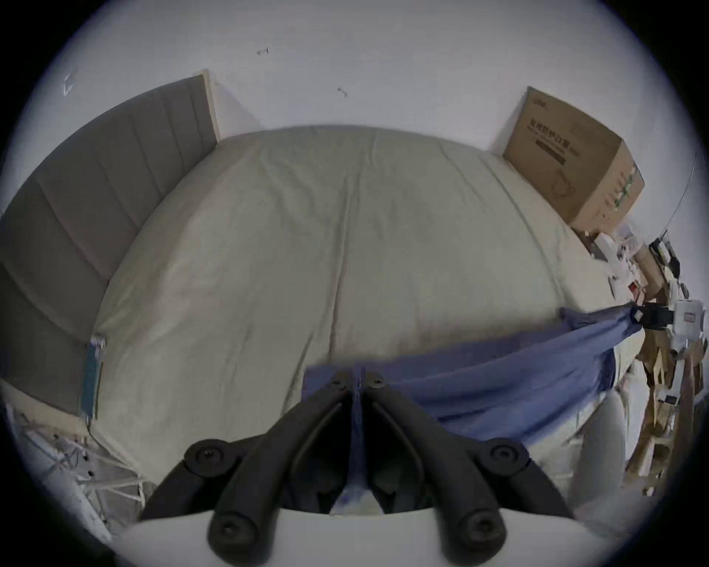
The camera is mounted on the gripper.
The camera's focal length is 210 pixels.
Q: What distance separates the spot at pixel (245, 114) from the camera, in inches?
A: 25.9 inches
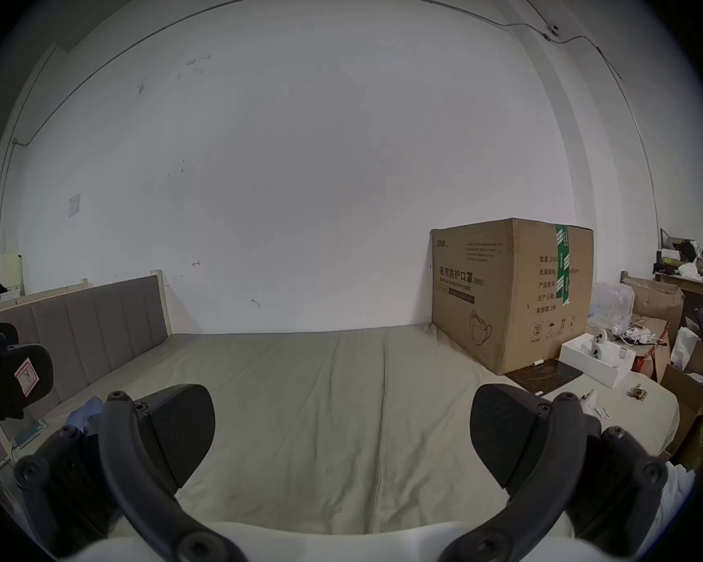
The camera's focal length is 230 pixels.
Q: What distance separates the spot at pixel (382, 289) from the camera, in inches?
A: 45.8 inches
